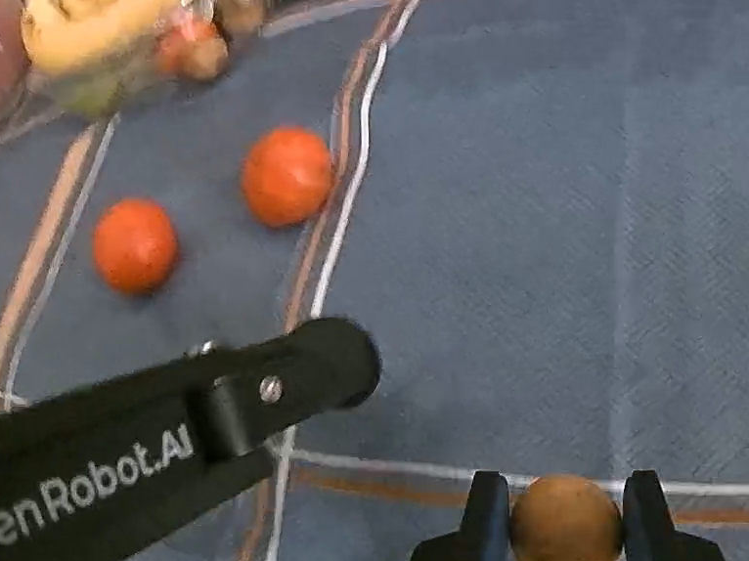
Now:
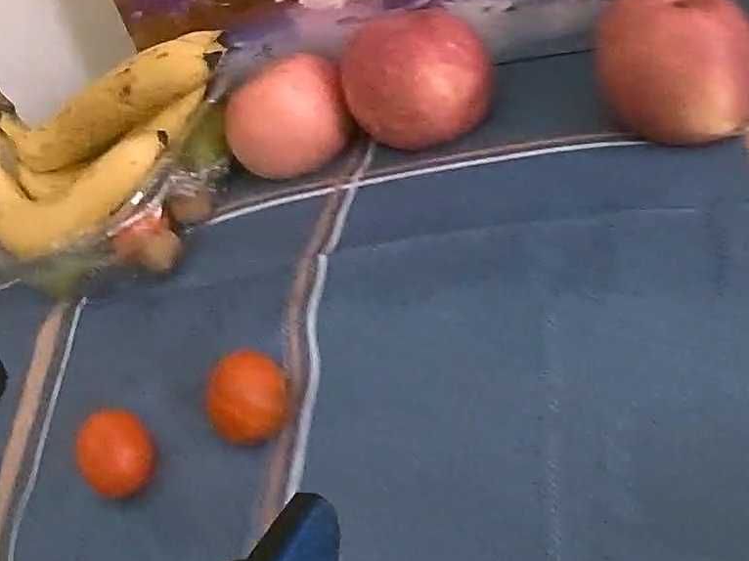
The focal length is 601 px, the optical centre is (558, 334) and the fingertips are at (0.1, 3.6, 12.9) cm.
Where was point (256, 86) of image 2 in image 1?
out of view
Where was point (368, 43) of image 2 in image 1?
out of view
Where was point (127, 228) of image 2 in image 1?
[175, 27]
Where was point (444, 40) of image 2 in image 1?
out of view
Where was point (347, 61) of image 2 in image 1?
out of view
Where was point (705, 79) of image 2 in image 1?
out of view
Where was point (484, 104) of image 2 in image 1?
out of view
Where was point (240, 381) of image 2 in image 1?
[283, 155]
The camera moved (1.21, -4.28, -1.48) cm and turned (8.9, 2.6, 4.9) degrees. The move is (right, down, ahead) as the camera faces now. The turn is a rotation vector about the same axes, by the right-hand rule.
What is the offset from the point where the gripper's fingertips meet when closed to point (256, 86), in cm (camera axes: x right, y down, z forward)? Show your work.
Same point in image 1: out of view, so can't triangulate
Depth by eye ~ 26.3 cm
Right of the camera ~ -15.6 cm
Down from the camera ~ -12.9 cm
From the fingertips = (right, down, depth) - fingertips = (-15.6, -12.9, 26.3) - (0.1, 3.6, 12.9) = (-15.7, -16.5, 13.4) cm
Between the fingers? no
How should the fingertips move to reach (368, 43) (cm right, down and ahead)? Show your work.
Same point in image 1: out of view, so can't triangulate
Depth by eye ~ 25.7 cm
Right of the camera ~ -9.3 cm
Down from the camera ~ -14.2 cm
From the fingertips = (right, down, depth) - fingertips = (-9.3, -14.2, 25.7) - (0.1, 3.6, 12.9) = (-9.4, -17.8, 12.8) cm
Between the fingers? no
